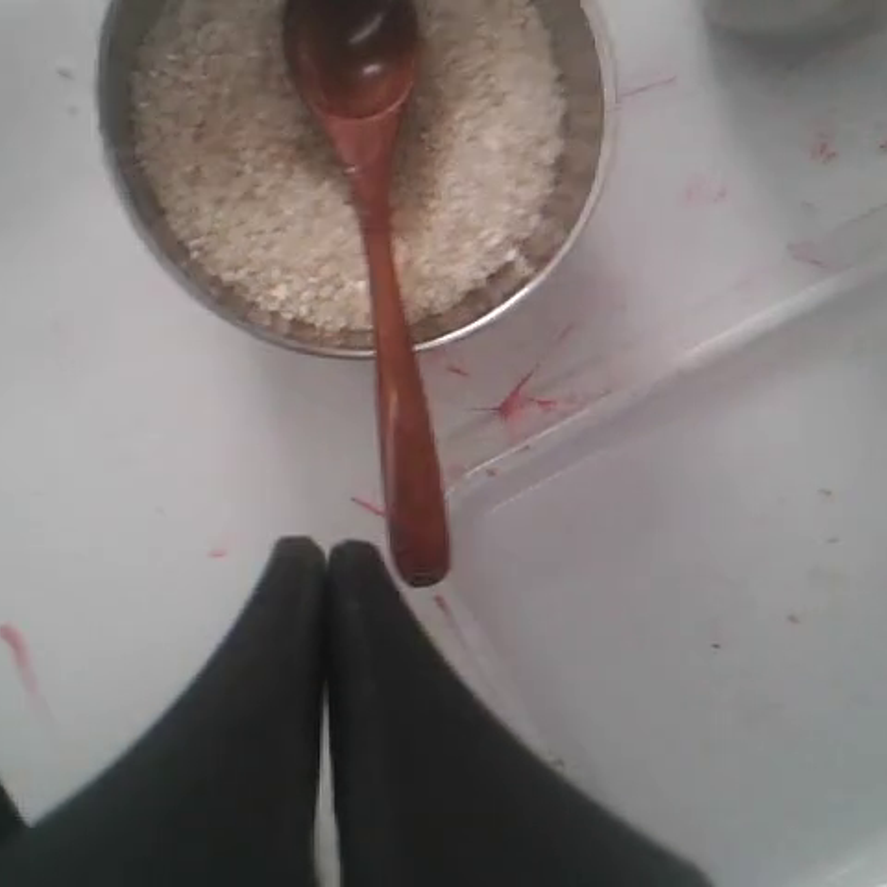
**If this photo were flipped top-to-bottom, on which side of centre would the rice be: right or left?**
left

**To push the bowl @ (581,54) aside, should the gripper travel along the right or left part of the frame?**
right

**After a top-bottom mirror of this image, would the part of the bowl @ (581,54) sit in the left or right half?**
right

